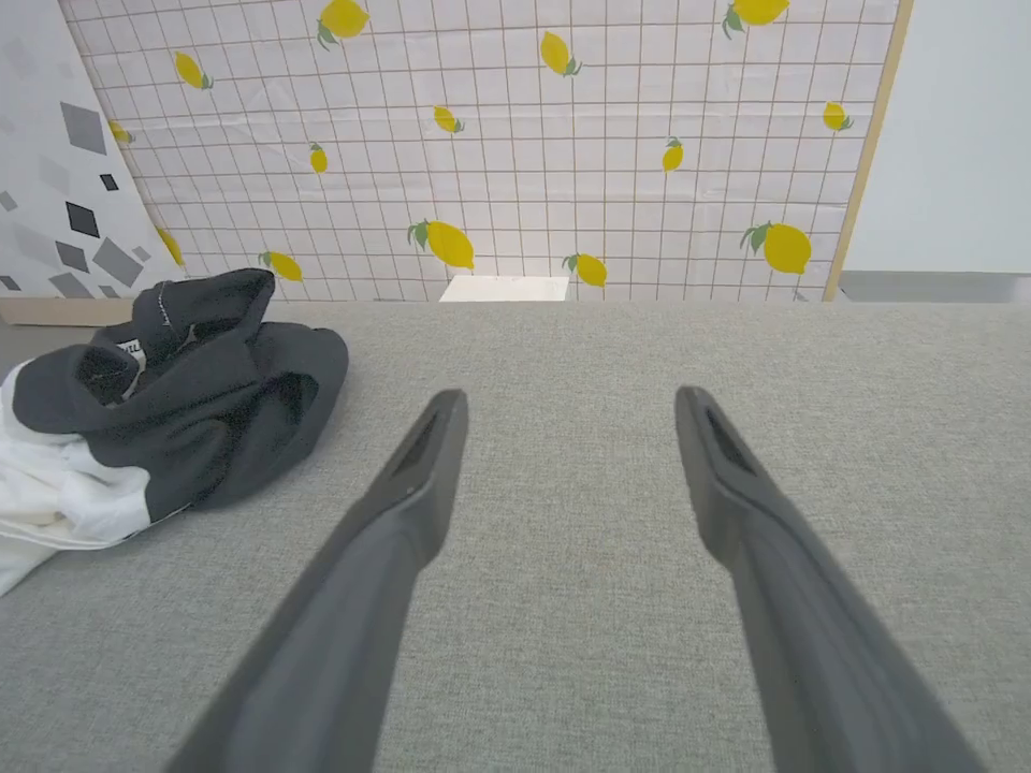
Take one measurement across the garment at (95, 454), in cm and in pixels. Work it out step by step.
True span ≈ 10.3 cm
Edges: (53, 351), (129, 537)
Span in the image = sqrt((129 - 53)^2 + (537 - 351)^2) = 201 px
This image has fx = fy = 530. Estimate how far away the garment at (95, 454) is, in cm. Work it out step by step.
Distance = focal length * true span / span in the image = 530 * 10.3 / 201 = 27.2 cm
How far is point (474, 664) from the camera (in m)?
0.209
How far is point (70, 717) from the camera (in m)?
0.201
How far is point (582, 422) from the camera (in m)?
0.317
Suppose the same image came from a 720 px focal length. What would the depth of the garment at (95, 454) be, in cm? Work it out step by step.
Distance = focal length * true span / span in the image = 720 * 10.3 / 201 = 36.9 cm
